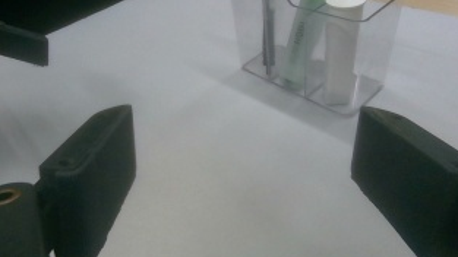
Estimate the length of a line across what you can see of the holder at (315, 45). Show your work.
True span ≈ 13.2 cm
Edge pixels: (236, 23), (392, 42)
Apparent span = √((392 − 236)² + (42 − 23)²) = 157 px
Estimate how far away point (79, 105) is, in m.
0.33
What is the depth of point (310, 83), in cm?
27.0
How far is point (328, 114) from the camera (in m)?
0.27
